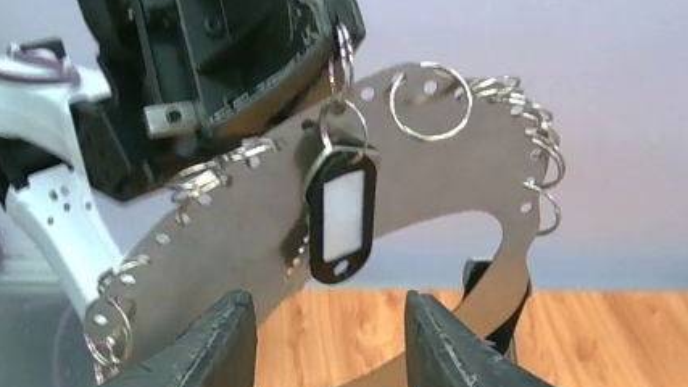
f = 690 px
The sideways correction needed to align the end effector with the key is 0.3 in to the right.
